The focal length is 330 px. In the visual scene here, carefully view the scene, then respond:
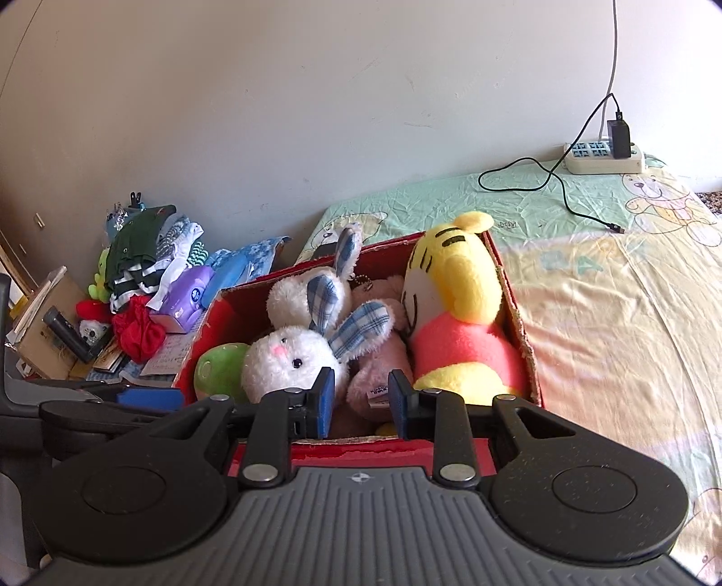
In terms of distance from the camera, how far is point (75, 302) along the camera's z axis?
0.899 meters

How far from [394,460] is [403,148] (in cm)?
62.8

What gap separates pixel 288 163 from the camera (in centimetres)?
73.3

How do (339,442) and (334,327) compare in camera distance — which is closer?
(339,442)

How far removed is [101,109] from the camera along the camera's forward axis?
66.2cm

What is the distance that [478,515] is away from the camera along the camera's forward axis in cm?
4.4

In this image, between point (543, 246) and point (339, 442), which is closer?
point (339, 442)

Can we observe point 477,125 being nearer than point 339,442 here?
No

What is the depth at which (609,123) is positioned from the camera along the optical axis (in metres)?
0.424

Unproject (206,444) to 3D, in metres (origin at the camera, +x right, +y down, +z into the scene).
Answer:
(-0.034, 0.034, 0.063)

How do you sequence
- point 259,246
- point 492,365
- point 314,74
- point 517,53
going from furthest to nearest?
point 259,246 → point 314,74 → point 517,53 → point 492,365

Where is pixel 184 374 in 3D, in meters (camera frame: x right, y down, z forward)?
(-0.169, 0.078, 0.282)

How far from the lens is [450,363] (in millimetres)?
191

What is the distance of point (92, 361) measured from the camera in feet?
2.434

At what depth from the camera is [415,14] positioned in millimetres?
457

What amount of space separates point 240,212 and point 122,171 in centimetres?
45.7

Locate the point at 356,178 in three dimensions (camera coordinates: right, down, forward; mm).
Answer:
(-13, -256, 729)

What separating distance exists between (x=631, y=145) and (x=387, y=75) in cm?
50.9

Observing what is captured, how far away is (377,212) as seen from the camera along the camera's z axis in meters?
0.666

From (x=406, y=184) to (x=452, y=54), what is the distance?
30.7 cm

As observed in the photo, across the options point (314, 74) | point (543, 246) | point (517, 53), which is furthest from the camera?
point (314, 74)

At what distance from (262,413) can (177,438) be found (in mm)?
24

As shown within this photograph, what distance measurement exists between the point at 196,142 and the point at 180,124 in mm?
69
